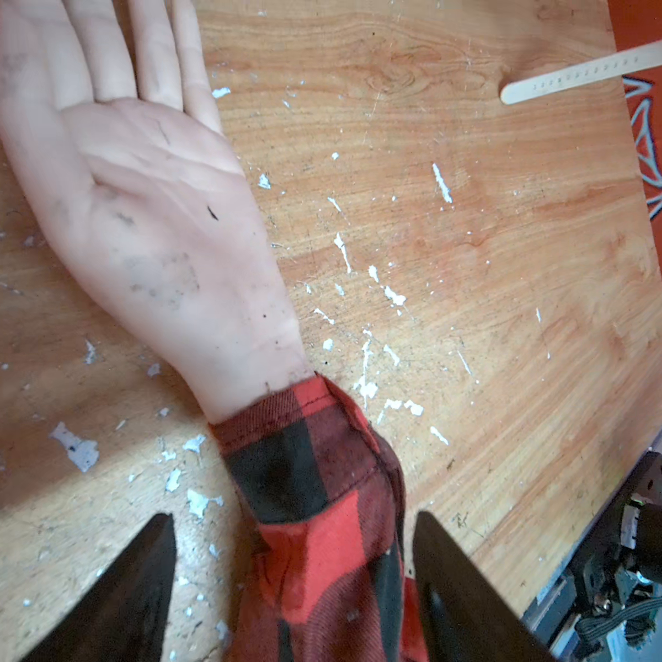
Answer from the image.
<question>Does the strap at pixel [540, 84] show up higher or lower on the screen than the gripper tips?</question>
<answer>In the photo, the strap at pixel [540, 84] appears higher than the gripper tips.</answer>
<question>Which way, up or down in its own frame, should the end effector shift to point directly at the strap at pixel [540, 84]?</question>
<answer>Move the gripper up.</answer>
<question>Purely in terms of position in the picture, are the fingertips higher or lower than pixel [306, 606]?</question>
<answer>In the picture, the fingertips appear higher than pixel [306, 606].</answer>
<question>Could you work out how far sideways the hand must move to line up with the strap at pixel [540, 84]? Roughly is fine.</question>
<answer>Best guess: 19cm to the right.</answer>
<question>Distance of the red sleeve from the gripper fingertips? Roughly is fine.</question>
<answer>Looks like 3cm.</answer>
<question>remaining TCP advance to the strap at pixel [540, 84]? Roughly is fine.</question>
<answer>Roughly 27cm ahead of the tips.</answer>
